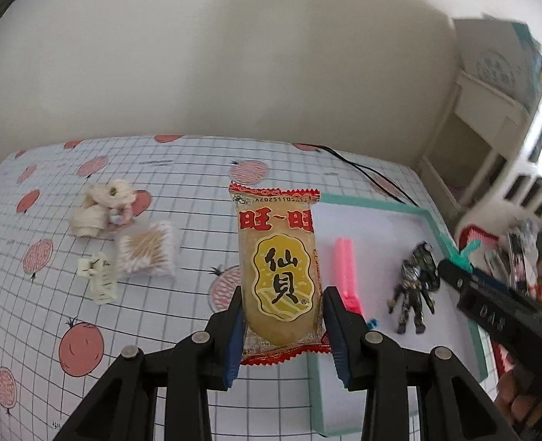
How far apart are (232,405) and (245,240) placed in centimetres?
16.6

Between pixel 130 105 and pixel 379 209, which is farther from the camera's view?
pixel 130 105

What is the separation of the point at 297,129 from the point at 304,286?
0.50 meters

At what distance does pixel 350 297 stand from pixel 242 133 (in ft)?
1.50

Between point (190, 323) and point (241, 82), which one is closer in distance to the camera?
point (190, 323)

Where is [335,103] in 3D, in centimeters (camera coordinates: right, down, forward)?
(14.4, -26.7, 48.4)

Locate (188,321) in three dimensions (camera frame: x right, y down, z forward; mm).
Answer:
(-85, 101, 217)

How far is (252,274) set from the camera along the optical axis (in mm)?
105

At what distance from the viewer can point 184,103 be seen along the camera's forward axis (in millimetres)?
483

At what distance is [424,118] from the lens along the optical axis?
0.47m

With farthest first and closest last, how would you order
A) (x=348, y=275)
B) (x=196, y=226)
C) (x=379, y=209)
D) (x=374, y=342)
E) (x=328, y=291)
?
1. (x=379, y=209)
2. (x=196, y=226)
3. (x=348, y=275)
4. (x=328, y=291)
5. (x=374, y=342)

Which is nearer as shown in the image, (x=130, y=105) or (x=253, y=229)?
(x=253, y=229)

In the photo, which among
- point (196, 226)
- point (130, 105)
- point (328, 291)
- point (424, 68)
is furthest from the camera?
point (130, 105)

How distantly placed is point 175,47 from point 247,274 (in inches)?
20.52

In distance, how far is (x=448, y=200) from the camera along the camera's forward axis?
16.89 inches

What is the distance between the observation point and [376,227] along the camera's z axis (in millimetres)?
333

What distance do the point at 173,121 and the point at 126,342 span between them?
1.628 feet

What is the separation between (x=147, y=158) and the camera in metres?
0.39

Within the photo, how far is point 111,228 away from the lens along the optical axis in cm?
28.0

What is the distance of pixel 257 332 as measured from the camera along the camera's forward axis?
98mm

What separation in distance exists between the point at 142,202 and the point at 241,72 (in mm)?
334

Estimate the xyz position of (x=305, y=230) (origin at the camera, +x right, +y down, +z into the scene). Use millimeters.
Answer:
(17, 5, 118)

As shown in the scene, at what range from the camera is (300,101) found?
1.596 feet
